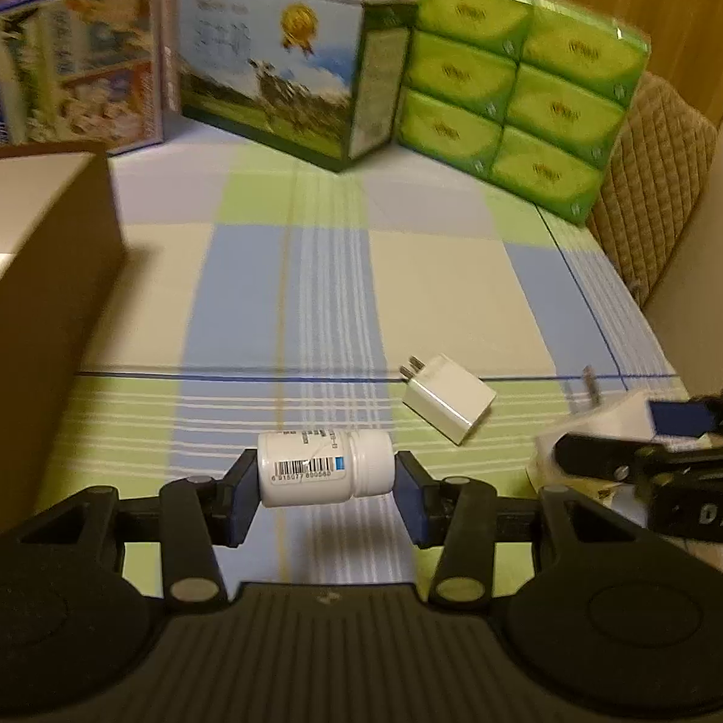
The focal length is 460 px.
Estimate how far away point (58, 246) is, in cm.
24.2
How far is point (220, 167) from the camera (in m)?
0.476
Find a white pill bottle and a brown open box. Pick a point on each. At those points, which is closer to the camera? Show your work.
White pill bottle: at (324, 468), depth ≈ 14.2 cm
Brown open box: at (17, 304), depth ≈ 20.2 cm
Depths: 14.2 < 20.2
Closer: white pill bottle
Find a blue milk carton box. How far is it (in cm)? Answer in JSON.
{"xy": [47, 66], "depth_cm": 33.9}
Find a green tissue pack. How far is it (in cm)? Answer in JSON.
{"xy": [522, 91], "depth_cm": 41.5}
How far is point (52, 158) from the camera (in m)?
0.285
